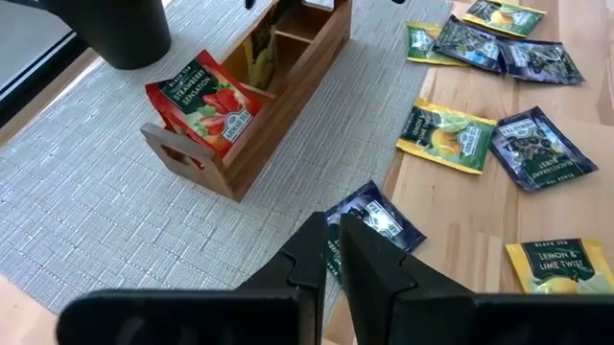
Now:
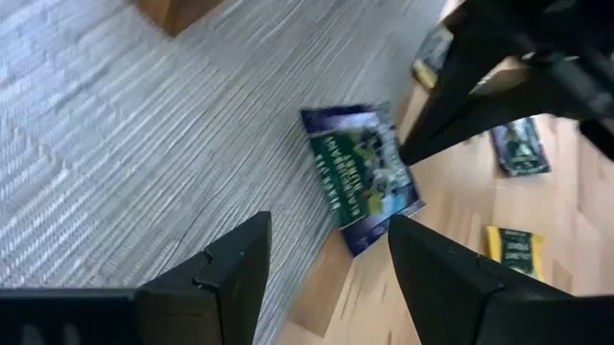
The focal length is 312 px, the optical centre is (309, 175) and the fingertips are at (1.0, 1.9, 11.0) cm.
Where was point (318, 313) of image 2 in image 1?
[343, 332]
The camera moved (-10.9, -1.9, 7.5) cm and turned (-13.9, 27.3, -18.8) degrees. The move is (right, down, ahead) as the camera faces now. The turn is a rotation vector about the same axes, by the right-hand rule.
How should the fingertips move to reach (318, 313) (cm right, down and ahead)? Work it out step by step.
In image 1: (343, 332)
Lens distortion: small
With the camera's turn undone = (343, 332) rotated by (13.9, -27.3, 18.8) degrees = (152, 234)
Parallax in x = 152 - 318 = -166 px
Pixels from centre = 152 - 309 = -157 px
Depth = (focal length * move right - pixels from centre * move ahead) / parallax = (312 * (-10.9) - (-157) * 7.5) / (-166) = (-3400.8 - (-1177.5)) / (-166) = -2223.3 / (-166) = 13.4 cm
Right of the camera = (x - centre x) * depth / focal length = (318 - 309) * 13.4 / 312 = 0.4 cm
Down from the camera = (y - centre y) * depth / focal length = (313 - 175) * 13.4 / 312 = 5.9 cm
From the fingertips = (right, down, depth) - fingertips = (0.4, 5.9, 13.4) - (1.0, 1.9, 11.0) = (-0.6, 4.0, 2.4) cm
Between the fingers? no
